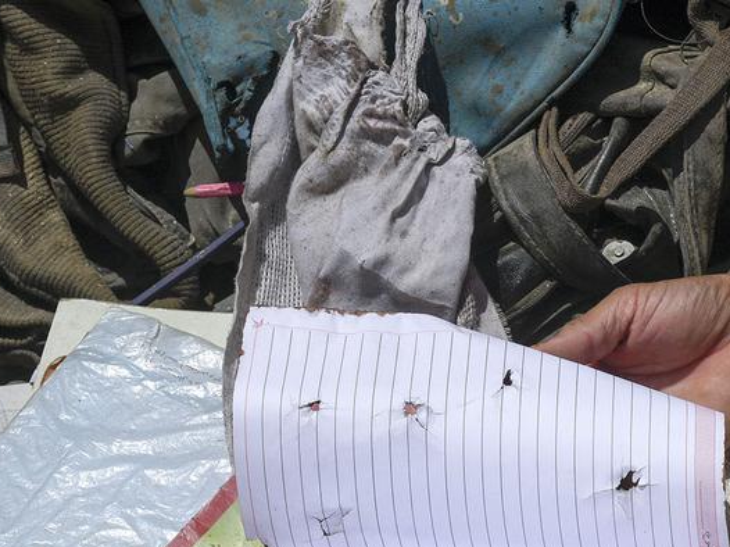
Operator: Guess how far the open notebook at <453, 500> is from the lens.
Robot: approximately 71.6cm
